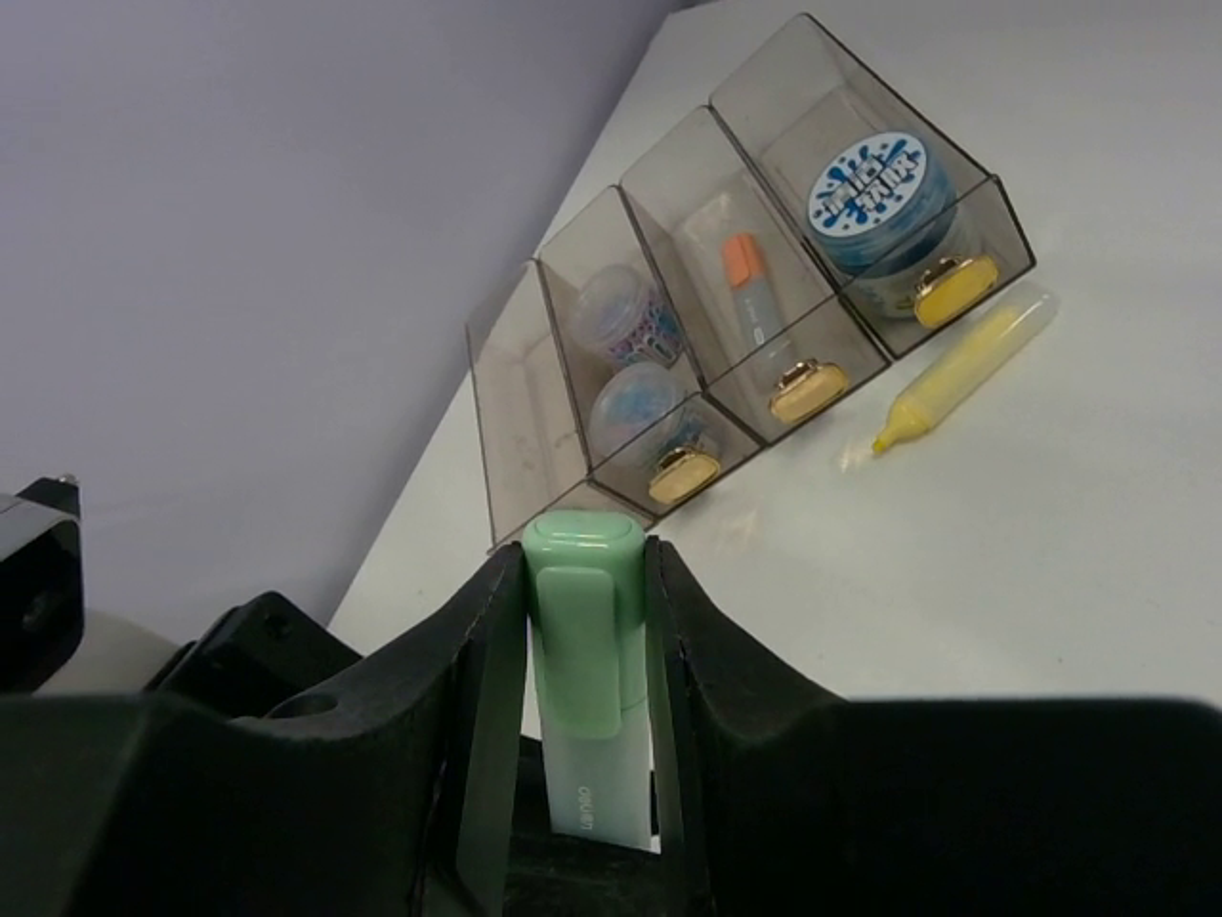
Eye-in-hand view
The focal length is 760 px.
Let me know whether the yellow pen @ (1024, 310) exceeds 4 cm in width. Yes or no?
no
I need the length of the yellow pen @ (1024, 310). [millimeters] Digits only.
103
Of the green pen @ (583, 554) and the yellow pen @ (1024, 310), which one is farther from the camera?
yellow pen
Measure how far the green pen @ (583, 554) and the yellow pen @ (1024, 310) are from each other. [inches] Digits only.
11.5
